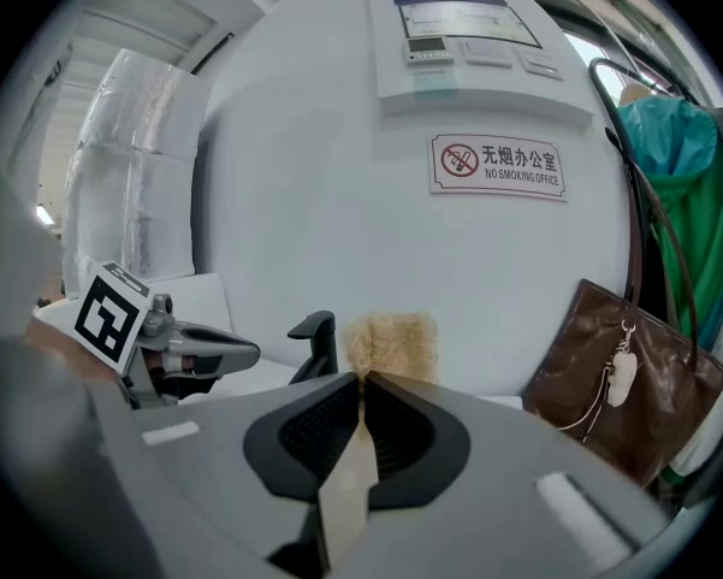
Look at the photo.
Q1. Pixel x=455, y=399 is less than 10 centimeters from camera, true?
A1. Yes

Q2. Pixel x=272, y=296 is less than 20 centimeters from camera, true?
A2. No

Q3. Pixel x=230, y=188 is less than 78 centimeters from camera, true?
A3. Yes

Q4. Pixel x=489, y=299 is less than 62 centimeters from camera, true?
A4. Yes

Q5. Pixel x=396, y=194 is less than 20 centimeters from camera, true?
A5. No

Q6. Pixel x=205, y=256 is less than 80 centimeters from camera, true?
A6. Yes

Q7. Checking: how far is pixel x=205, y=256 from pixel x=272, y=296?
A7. 32.0 centimeters

